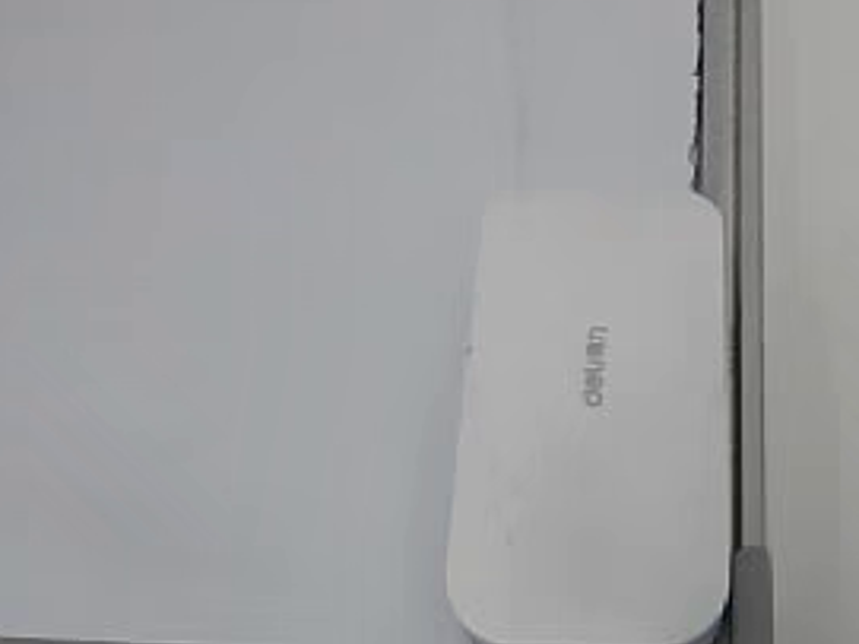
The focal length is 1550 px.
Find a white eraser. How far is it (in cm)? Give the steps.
Location: (591, 534)
Opposite edges: (461, 431), (730, 431)
Apparent span = 730 - 461 = 269 px
Real span ≈ 6.0 cm
Distance = focal length × real span / apparent span = 1550 × 6.0 / 269 = 34.6 cm
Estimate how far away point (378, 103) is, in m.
0.44
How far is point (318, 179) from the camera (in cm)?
42.6
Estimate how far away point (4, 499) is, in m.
0.37
